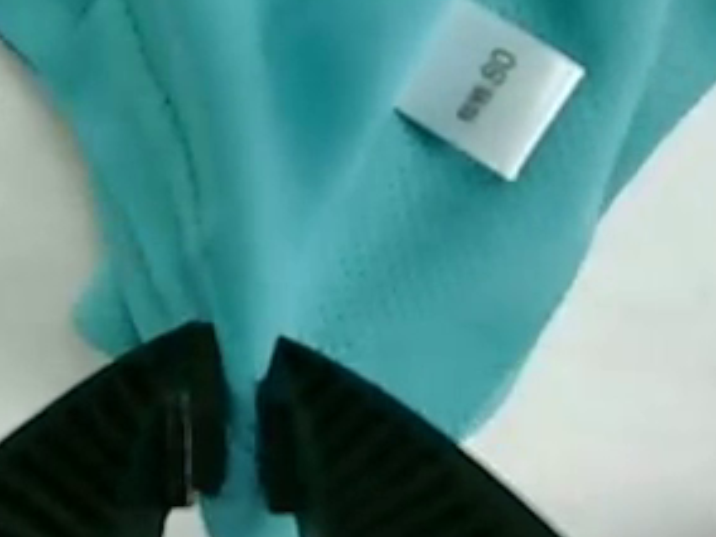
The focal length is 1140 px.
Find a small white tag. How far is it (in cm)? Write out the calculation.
Pixel: (487, 89)
Edges: (427, 51), (548, 124)
Span in pixels = √((548 - 427)² + (124 - 51)²) = 141 px
True span ≈ 1.8 cm
Distance = focal length · true span / span in pixels = 1140 · 1.8 / 141 = 14.6 cm
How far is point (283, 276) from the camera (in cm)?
14.4
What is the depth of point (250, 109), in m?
0.136
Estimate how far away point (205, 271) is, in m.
0.140
